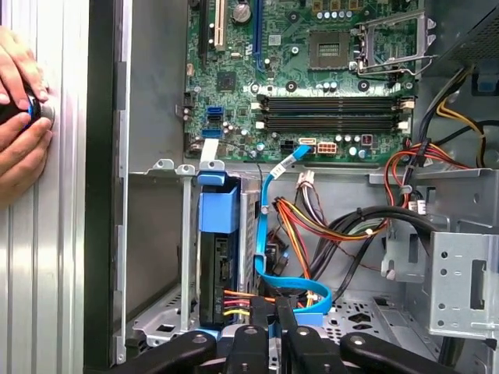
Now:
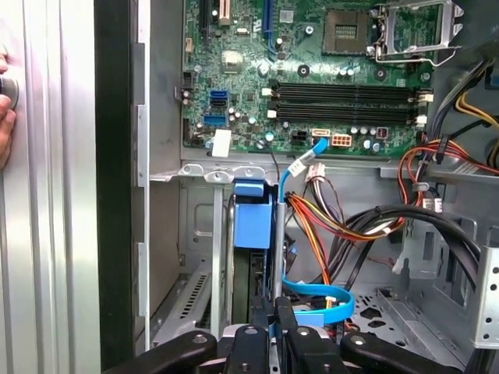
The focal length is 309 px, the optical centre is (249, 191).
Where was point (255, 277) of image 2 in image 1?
[220, 261]
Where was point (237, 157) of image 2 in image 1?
[233, 166]
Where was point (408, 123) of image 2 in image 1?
[393, 130]
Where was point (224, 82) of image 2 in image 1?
[220, 100]
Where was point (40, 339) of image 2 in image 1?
[59, 335]
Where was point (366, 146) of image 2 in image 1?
[352, 152]
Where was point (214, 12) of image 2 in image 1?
[210, 41]
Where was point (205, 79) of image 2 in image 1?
[204, 97]
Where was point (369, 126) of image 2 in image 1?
[354, 134]
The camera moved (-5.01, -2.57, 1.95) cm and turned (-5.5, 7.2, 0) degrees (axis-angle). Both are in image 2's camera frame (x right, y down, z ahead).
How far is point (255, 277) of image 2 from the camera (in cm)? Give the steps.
Match in image 1: (220, 261)
Lens distortion: small
Corrected for the turn = (220, 261) rotated by (5.5, -7.2, 0) degrees = (181, 231)
Shift in x = 181 − 255 = -74 px
Pixels from centre = 181 − 249 = -68 px
Depth = (focal length × move right − pixels from centre × move ahead) / shift = (309 × (-5.01) − (-68) × 1.95) / (-74) = (-1548.09 − (-132.6)) / (-74) = -1415.49 / (-74) = 19.1 cm
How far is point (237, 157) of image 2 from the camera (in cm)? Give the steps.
Match in image 1: (233, 166)
Lens distortion: small
Corrected for the turn = (233, 166) rotated by (5.5, -7.2, 0) degrees = (193, 135)
Shift in x = 193 − 237 = -44 px
Pixels from centre = 193 − 249 = -56 px
Depth = (focal length × move right − pixels from centre × move ahead) / shift = (309 × (-5.01) − (-56) × 1.95) / (-44) = (-1548.09 − (-109.2)) / (-44) = -1438.89 / (-44) = 32.7 cm
